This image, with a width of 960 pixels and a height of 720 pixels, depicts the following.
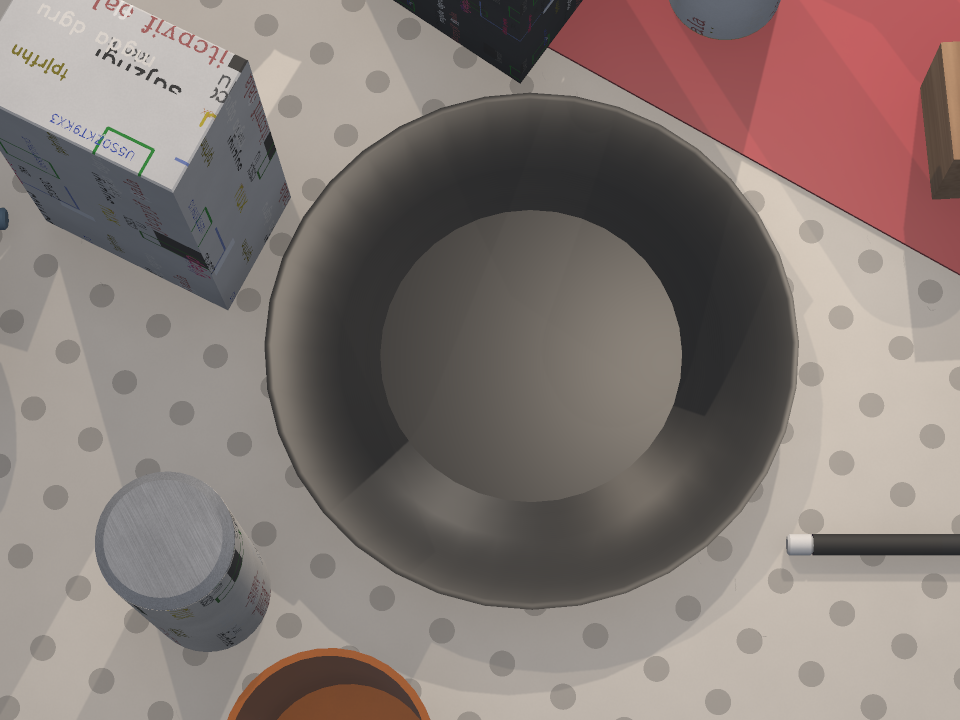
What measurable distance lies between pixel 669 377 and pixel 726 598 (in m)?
0.100

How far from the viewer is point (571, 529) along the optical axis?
3.200 feet

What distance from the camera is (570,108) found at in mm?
1012

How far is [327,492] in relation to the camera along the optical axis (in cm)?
97.1

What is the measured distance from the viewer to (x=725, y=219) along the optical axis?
1000mm

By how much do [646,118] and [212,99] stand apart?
0.808ft

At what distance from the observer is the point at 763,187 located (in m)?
1.022

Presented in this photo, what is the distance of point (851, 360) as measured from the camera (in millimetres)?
1001

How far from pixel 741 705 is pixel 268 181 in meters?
0.302

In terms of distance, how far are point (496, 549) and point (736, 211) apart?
0.183m

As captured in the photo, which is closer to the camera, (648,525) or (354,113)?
(648,525)

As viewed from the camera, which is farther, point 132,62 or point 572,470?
point 572,470

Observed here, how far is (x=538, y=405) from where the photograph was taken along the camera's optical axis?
99.5cm

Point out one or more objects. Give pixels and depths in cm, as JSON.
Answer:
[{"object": "box", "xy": [140, 140], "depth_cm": 85.8}]

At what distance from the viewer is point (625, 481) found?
3.228 feet

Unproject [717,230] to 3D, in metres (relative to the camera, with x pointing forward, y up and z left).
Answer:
(1.001, 0.057, -0.105)

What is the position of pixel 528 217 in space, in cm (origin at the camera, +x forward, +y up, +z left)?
(101.6, 6.4, -2.2)
